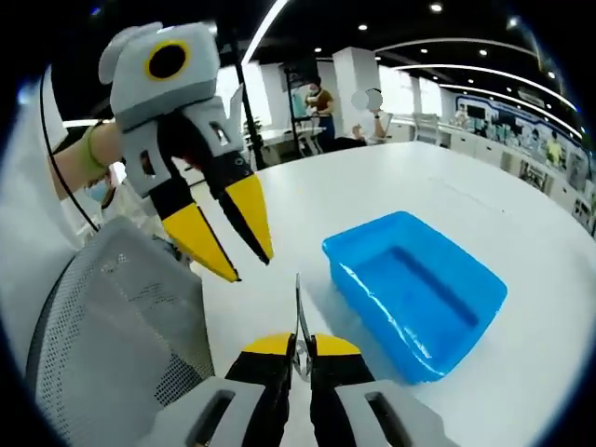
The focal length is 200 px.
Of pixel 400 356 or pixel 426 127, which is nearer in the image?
pixel 400 356

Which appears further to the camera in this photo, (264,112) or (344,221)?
(264,112)

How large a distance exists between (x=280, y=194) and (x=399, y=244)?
31.1 centimetres

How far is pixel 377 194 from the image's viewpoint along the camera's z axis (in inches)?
15.29

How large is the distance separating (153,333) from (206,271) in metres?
0.14

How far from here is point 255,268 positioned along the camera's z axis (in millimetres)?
263

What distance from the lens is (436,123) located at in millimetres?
1861

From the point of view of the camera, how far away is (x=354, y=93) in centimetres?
297.9

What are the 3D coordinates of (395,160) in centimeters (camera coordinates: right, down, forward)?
(32.9, -27.1, 58.6)

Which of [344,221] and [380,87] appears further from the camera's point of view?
[380,87]

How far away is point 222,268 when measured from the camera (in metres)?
0.09

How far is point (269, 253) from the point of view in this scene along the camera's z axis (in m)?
0.10

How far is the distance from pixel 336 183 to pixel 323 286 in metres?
0.32

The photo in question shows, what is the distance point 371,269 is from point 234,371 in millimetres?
196

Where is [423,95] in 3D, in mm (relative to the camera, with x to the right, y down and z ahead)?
(3611, -4223, 3752)

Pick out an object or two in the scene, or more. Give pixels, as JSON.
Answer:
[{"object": "thin steel tweezers", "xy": [300, 302]}]

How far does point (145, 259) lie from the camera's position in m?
0.19

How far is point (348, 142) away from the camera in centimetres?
190.6
